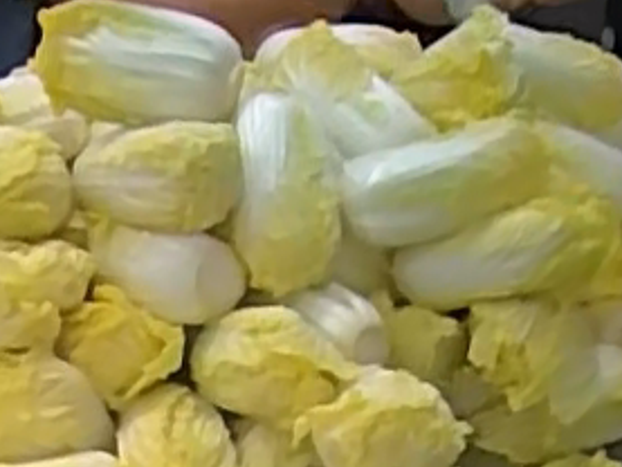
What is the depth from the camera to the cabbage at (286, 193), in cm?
81.4
